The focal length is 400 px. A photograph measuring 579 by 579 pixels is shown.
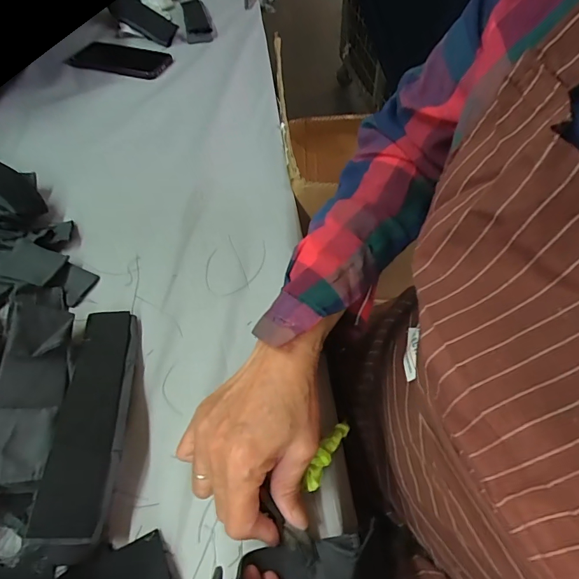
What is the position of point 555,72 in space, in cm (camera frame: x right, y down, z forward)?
(10.8, -8.8, 16.2)

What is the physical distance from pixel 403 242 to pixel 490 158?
5.40 inches

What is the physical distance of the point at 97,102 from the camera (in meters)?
0.571

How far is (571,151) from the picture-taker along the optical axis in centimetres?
13.9

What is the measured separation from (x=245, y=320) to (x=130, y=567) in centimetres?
20.6

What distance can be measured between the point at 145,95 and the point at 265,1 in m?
0.393

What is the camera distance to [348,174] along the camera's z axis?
1.088 ft

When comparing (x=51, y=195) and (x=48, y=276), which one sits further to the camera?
(x=51, y=195)

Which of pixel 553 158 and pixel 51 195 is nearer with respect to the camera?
pixel 553 158

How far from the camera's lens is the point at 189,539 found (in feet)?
0.916

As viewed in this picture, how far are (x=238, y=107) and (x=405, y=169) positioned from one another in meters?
0.376

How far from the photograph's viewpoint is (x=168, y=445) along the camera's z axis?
0.317 meters

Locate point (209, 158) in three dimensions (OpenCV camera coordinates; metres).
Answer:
(-0.115, -0.190, 0.578)

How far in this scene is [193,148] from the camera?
54.9 cm

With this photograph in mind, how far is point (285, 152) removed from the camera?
0.525 meters

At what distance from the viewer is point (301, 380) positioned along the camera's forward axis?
267 mm

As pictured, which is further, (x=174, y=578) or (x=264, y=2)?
(x=264, y=2)

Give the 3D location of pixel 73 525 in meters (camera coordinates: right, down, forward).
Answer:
(-0.141, 0.154, 0.261)

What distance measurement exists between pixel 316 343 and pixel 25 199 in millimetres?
369

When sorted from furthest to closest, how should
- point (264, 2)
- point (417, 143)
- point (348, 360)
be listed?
point (264, 2) → point (348, 360) → point (417, 143)

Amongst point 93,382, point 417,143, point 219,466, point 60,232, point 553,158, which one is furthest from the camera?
point 60,232

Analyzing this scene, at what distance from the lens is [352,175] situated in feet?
1.070

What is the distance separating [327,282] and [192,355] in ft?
0.507
